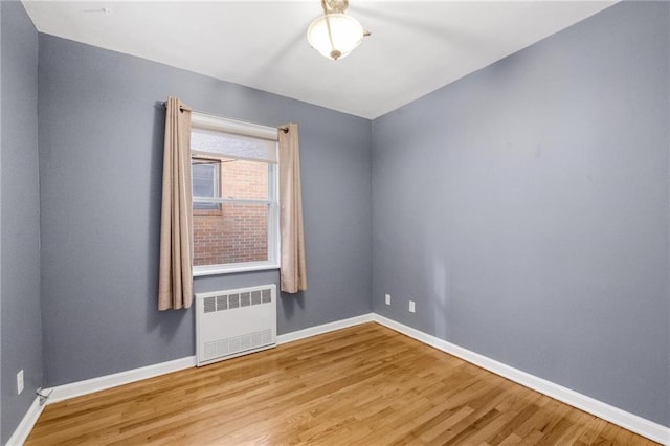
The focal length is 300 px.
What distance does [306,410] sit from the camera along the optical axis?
207 cm

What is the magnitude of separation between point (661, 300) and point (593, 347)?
1.66 feet

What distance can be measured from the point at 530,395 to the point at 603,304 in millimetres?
865

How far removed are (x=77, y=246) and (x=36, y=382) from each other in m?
0.95

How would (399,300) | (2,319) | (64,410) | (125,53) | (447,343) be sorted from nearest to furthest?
(2,319)
(64,410)
(125,53)
(447,343)
(399,300)

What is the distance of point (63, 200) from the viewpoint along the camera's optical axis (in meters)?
2.24

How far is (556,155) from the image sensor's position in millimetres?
2223

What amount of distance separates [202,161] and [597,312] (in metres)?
3.54

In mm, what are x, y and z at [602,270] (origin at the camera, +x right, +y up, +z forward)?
(1804, -321, 1997)

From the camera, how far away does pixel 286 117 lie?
130 inches

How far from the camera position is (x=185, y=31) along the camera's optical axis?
2.19 meters

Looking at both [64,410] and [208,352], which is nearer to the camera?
[64,410]

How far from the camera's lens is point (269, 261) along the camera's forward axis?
3.42 metres

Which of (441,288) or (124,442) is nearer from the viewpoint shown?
(124,442)

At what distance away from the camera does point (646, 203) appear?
1817mm

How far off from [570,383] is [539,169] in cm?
160

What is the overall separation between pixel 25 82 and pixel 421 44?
9.22ft

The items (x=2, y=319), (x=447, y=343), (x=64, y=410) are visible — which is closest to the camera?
(x=2, y=319)

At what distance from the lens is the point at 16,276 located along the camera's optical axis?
1.78 m

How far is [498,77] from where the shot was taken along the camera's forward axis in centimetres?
258

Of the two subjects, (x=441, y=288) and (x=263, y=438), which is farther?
(x=441, y=288)

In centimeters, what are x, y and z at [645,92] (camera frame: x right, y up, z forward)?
(191, 80, 182)

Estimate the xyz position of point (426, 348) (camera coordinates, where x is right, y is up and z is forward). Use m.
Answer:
(0.96, -1.31, 3.09)
